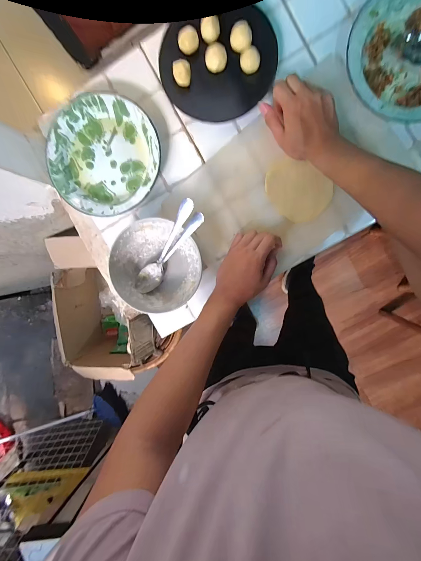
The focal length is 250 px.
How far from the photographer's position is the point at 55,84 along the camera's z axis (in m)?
1.385

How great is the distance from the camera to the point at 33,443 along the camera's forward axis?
61.33 inches

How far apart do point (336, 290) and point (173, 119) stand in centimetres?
122.6

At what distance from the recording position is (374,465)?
0.176 m

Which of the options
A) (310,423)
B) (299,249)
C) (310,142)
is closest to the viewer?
(310,423)

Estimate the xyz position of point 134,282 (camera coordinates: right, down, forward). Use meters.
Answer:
(-0.151, 0.005, 0.502)

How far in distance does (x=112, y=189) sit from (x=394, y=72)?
536 millimetres

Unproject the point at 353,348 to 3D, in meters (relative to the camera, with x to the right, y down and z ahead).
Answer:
(0.807, 0.383, 1.430)

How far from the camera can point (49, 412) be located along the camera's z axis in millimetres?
1549

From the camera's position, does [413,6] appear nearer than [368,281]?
Yes

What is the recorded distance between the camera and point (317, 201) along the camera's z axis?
461 millimetres

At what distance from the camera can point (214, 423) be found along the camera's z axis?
1.053 ft

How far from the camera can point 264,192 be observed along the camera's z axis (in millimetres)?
473

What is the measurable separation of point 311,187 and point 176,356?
374mm

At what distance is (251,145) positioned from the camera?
18.32 inches

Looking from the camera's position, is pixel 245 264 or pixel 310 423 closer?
pixel 310 423

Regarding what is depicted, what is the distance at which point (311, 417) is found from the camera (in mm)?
234

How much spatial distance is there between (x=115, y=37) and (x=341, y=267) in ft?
5.242

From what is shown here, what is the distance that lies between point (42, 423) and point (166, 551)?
1821mm

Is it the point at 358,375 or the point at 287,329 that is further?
the point at 358,375

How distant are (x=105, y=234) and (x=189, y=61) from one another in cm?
35.1

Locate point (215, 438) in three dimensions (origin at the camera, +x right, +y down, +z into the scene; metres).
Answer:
(0.006, 0.180, 0.288)

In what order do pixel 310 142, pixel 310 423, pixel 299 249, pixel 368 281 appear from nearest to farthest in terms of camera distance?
1. pixel 310 423
2. pixel 310 142
3. pixel 299 249
4. pixel 368 281
